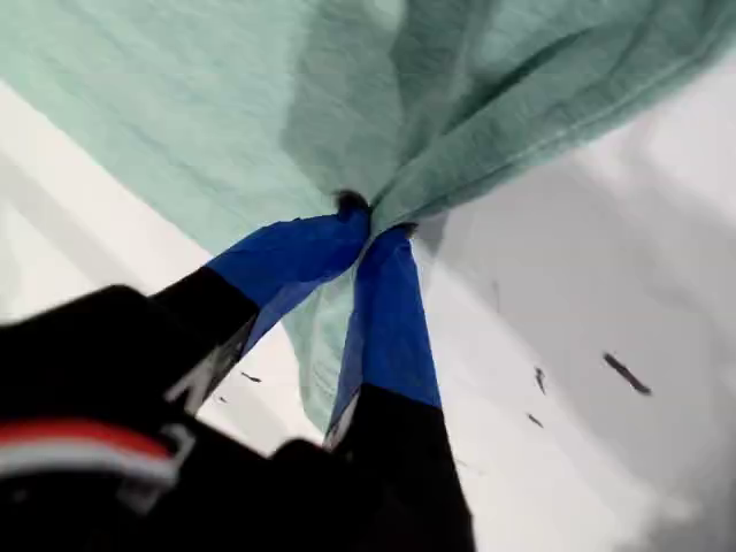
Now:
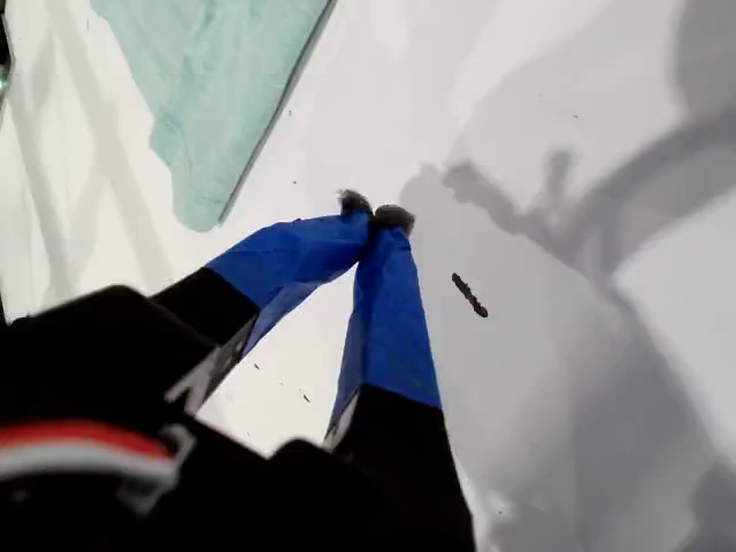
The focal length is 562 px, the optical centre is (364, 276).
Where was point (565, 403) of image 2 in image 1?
out of view
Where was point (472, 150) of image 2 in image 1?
[656, 263]
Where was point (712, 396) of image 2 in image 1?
out of view
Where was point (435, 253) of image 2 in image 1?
[603, 346]
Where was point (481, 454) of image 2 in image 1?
[651, 499]
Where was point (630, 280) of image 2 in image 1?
out of view
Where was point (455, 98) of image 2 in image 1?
[633, 211]
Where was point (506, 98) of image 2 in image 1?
[705, 223]
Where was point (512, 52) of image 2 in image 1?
[715, 179]
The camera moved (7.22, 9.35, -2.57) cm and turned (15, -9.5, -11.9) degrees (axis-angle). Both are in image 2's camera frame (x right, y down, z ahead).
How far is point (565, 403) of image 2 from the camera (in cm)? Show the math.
In image 1: out of view, so can't triangulate
Depth: about 16.1 cm
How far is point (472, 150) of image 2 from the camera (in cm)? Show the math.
In image 1: (656, 263)
Lens distortion: small
Corrected for the turn = (656, 263) rotated by (-15, 9.5, 11.9) degrees = (783, 502)
Shift in y = 502 - 150 = 352 px
Pixels from centre = 502 - 276 = 226 px
Depth = (focal length * move down - pixels from centre * move ahead) / shift = (562 * 9.35 - 226 * (-2.57)) / 352 = (5254.7 - (-580.82)) / 352 = 5835.52 / 352 = 16.6 cm
